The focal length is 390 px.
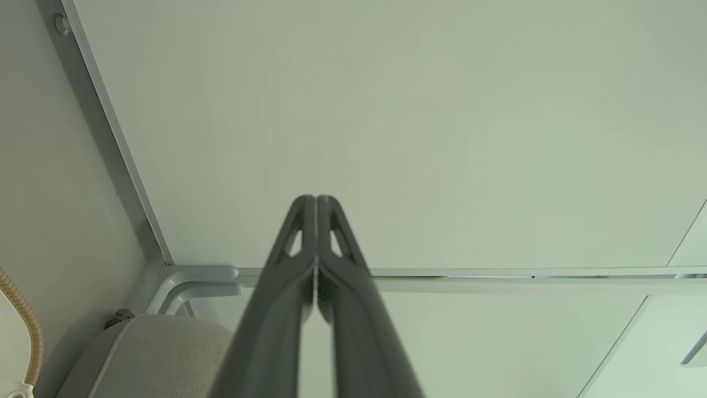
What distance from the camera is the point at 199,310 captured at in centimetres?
100.2

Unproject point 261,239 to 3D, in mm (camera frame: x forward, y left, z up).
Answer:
(841, 203, -91)

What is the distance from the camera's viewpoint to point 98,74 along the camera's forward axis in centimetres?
59.5

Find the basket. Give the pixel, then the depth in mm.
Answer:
[1,285], 353 mm

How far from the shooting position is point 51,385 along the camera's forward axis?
584 mm

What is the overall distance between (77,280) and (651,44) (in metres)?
1.018

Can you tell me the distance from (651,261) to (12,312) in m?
1.133

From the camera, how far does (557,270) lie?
90.3 cm

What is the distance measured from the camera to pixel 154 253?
0.934 m

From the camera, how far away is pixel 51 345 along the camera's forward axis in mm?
585

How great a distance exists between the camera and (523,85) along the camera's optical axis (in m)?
0.626

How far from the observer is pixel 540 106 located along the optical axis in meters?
0.648

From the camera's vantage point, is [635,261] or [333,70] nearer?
[333,70]

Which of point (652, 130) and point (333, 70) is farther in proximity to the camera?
point (652, 130)

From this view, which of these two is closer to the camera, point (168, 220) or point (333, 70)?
point (333, 70)

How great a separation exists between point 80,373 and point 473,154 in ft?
2.496

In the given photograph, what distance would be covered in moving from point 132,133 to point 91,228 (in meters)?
0.208

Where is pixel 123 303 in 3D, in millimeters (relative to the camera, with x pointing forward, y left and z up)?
(797, 508, -234)
